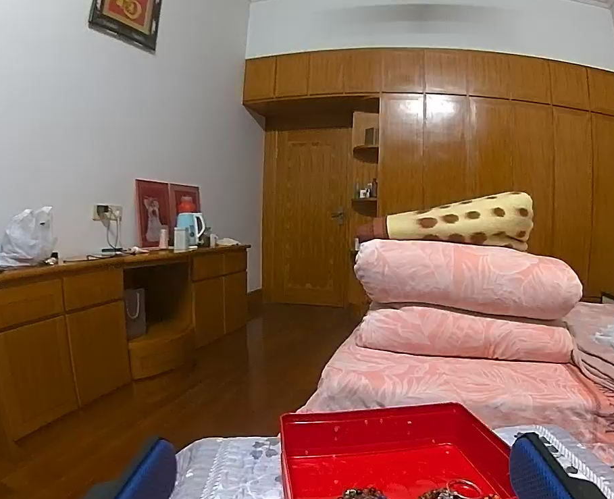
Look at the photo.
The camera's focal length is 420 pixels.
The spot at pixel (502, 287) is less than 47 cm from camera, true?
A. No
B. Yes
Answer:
A.
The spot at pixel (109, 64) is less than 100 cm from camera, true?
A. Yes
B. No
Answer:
B.
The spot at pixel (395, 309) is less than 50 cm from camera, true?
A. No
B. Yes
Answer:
A.
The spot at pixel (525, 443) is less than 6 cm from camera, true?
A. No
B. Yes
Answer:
A.
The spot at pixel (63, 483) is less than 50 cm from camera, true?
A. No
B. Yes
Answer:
A.
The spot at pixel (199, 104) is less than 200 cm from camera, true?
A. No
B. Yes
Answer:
A.
